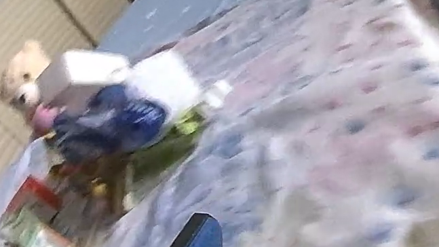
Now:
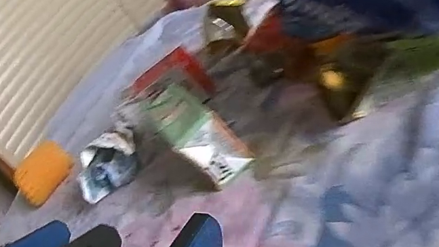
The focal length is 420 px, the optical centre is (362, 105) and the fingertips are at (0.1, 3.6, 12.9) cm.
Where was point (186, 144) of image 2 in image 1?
out of view
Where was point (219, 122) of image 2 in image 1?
[49, 230]
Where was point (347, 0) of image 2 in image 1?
[87, 138]
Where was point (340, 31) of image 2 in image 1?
[93, 157]
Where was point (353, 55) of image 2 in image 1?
[108, 170]
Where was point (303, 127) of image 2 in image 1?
[104, 223]
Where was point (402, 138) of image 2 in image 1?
[147, 220]
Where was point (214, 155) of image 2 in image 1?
out of view
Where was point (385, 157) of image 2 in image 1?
[138, 235]
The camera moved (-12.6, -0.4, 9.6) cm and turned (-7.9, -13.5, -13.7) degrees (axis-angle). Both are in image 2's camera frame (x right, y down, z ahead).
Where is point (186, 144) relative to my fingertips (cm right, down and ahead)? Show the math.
Match in image 1: out of view, so can't triangulate
Depth by eye ≈ 23.5 cm
Right of the camera ≈ -10.6 cm
Down from the camera ≈ 2.4 cm
Offset = (right, down, depth) − fingertips = (-10.6, 2.4, 23.5) − (0.1, 3.6, 12.9) = (-10.7, -1.2, 10.6) cm
Would the fingertips close on that exact spot? no
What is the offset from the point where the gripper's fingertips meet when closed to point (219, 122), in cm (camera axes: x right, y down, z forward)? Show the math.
Match in image 1: (49, 230)
Lens distortion: too large to triangulate
Depth by eye ≈ 24.5 cm
Right of the camera ≈ -8.7 cm
Down from the camera ≈ 1.0 cm
Offset = (right, down, depth) − fingertips = (-8.7, 1.0, 24.5) − (0.1, 3.6, 12.9) = (-8.8, -2.6, 11.6) cm
Would the fingertips close on that exact spot? no
